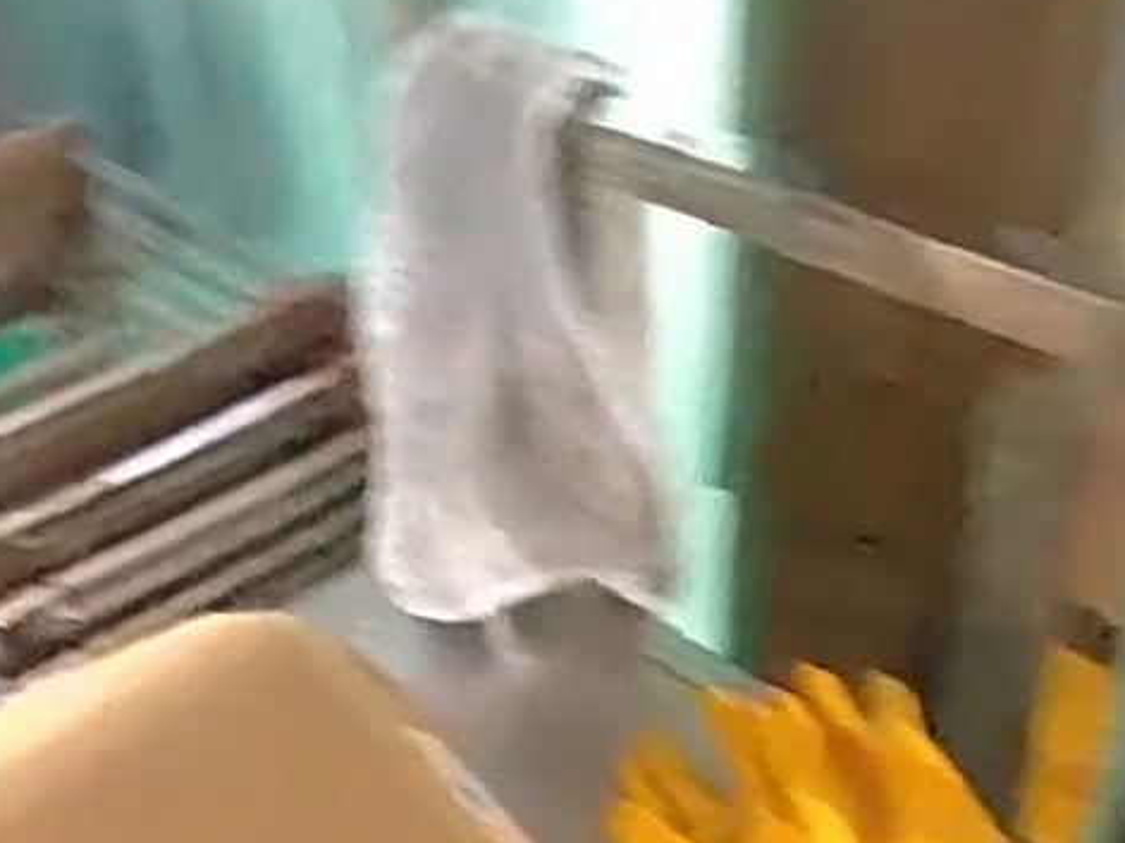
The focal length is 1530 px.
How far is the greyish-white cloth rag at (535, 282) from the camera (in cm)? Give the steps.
Edge pixels: (470, 16), (504, 612)
Real size ≈ 37.4 cm
Size in pixels = sqrt((504 - 470)^2 + (612 - 16)^2) = 597 px
Distance from the camera = focal length * real size / size in pixels = 1530 * 37.4 / 597 = 95.8 cm
